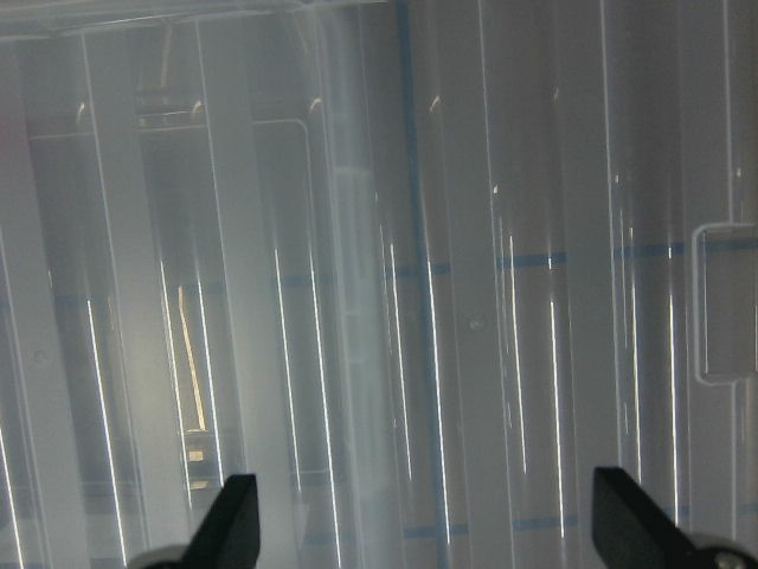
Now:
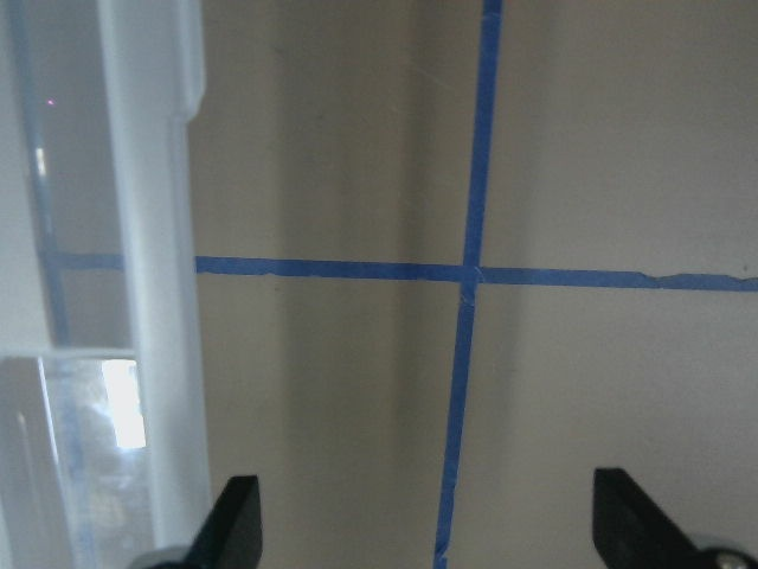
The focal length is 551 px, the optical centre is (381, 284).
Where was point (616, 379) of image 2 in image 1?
out of view
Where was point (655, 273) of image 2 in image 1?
out of view
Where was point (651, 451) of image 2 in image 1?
out of view
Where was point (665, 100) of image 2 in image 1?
out of view
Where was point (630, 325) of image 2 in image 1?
out of view
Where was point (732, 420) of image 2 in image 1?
out of view
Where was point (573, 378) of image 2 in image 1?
out of view
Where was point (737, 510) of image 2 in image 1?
out of view
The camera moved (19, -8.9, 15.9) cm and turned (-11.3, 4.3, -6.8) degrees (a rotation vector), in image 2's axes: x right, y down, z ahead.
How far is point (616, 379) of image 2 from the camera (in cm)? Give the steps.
Same point in image 1: out of view, so can't triangulate
Estimated depth ≈ 34.3 cm
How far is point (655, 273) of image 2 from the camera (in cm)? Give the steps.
Same point in image 1: out of view, so can't triangulate
Estimated depth ≈ 32.3 cm
